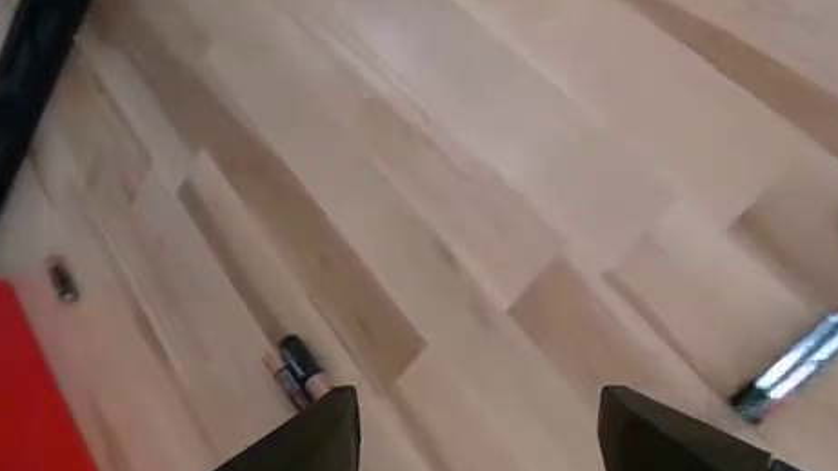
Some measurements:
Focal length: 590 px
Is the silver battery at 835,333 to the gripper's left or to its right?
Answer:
Right.
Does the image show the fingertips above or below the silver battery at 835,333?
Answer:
Below.
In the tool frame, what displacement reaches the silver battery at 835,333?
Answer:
12.7 cm right, 2.3 cm down, 9.1 cm forward.
